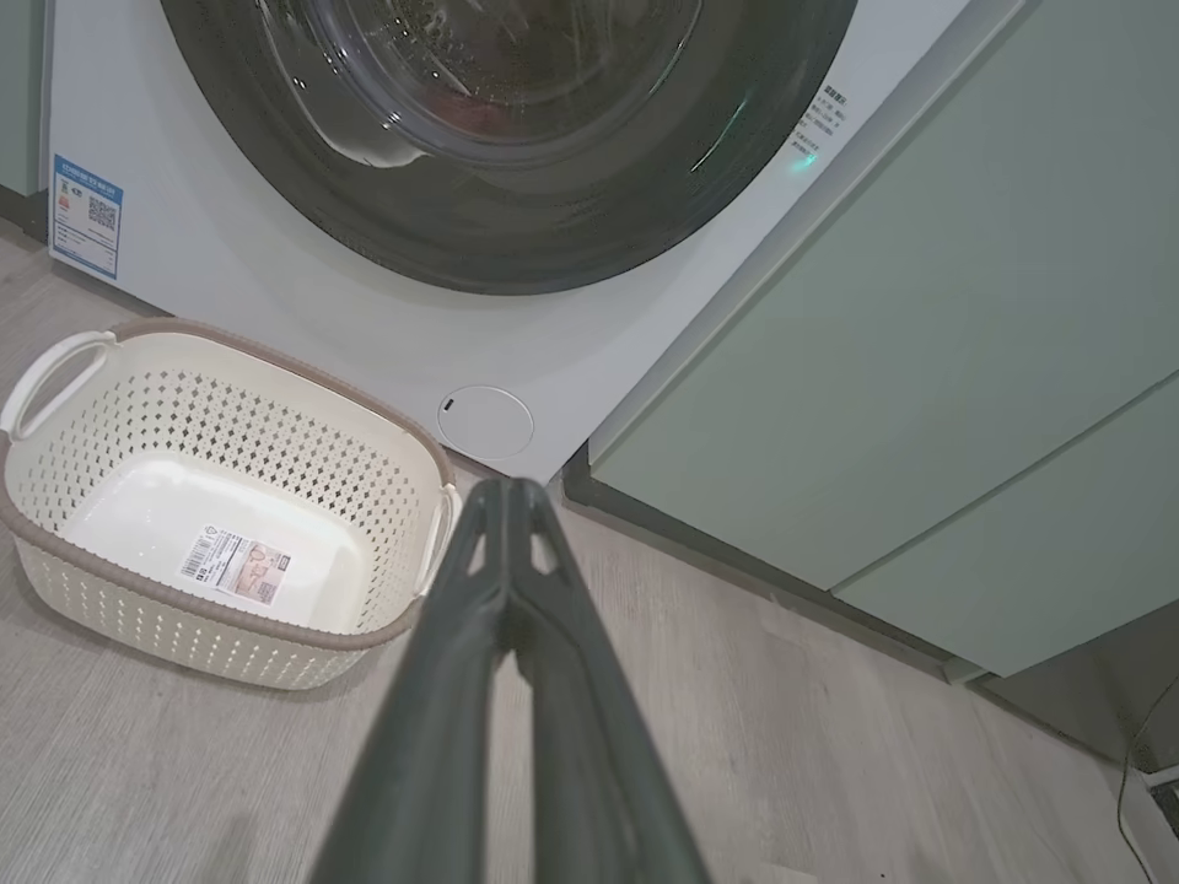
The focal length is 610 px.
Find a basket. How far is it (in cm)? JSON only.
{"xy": [226, 499], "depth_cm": 57.0}
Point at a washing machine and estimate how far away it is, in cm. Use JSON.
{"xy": [450, 192], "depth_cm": 50.3}
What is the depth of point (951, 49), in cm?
42.1
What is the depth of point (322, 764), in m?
0.472
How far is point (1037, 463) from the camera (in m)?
0.668
